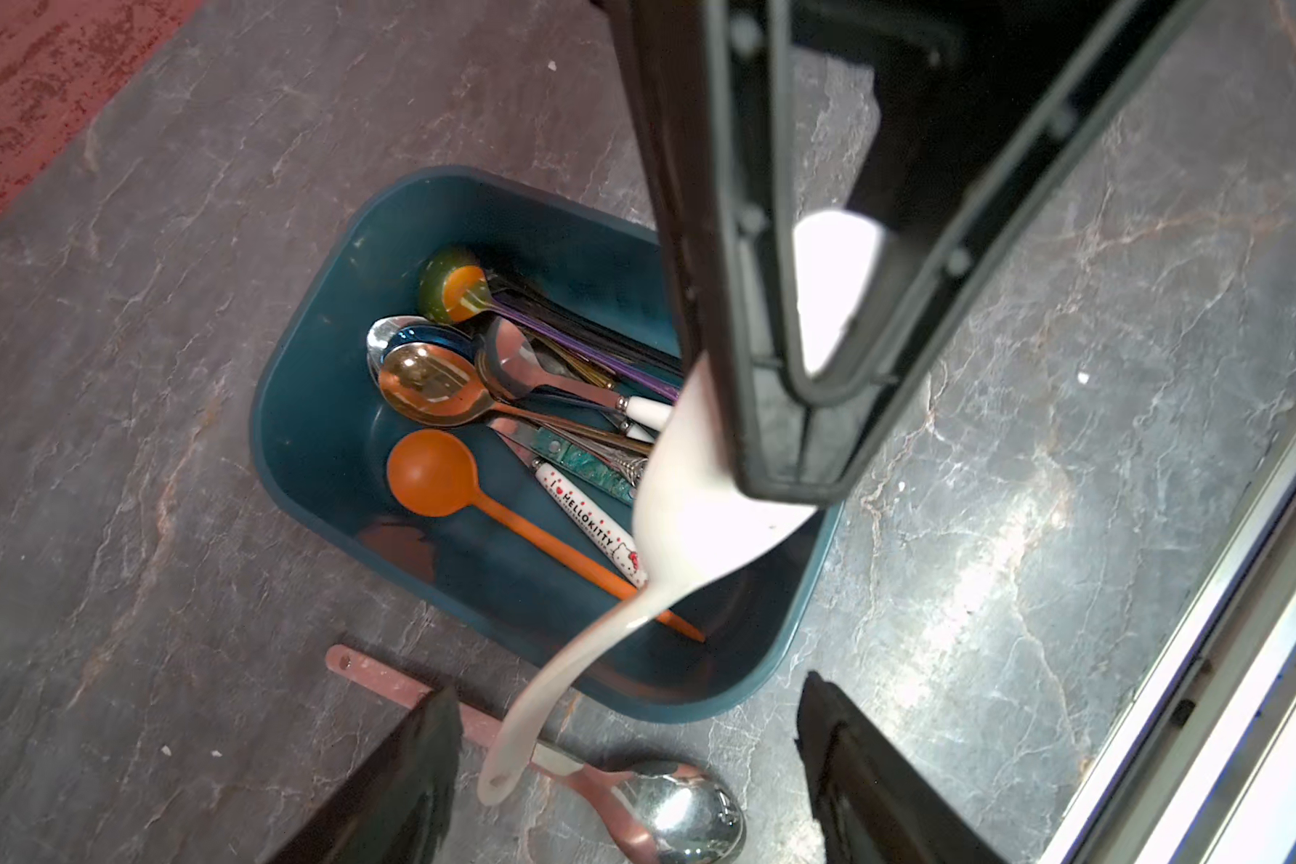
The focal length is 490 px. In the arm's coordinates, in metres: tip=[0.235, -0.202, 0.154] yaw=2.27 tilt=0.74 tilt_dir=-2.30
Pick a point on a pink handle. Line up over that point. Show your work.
Pink handle: pixel (663, 822)
Spot straight below the gripper: (671, 629)
Error right in the image ≈ -0.005 m
Error up in the image ≈ -0.071 m
Image right, in the arm's axes = (cos(yaw), sin(yaw)) = (cos(2.27), sin(2.27)) = (-0.644, 0.765)
Image up, in the arm's axes = (-sin(yaw), cos(yaw)) = (-0.765, -0.644)
Move = error right · image right + error up · image up = -0.005 · (-0.644, 0.765) + (-0.071) · (-0.765, -0.644) = (0.058, 0.042) m
New position = tip + move = (0.235, -0.202) + (0.058, 0.042) = (0.293, -0.160) m
Distance to move = √(0.058² + 0.042²) = 0.072 m
Already lined up (within 0.02 m)? 0.072 ≥ 0.02, so no
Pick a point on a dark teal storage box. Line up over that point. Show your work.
Dark teal storage box: pixel (288, 445)
Spot straight below the gripper: (671, 629)
Error right in the image ≈ -0.168 m
Error up in the image ≈ 0.077 m
Image right, in the arm's axes = (cos(yaw), sin(yaw)) = (cos(2.27), sin(2.27)) = (-0.644, 0.765)
Image up, in the arm's axes = (-sin(yaw), cos(yaw)) = (-0.765, -0.644)
Move = error right · image right + error up · image up = -0.168 · (-0.644, 0.765) + 0.077 · (-0.765, -0.644) = (0.049, -0.178) m
New position = tip + move = (0.235, -0.202) + (0.049, -0.178) = (0.284, -0.380) m
Distance to move = √(0.049² + (-0.178)²) = 0.185 m
Already lined up (within 0.02 m)? 0.185 ≥ 0.02, so no
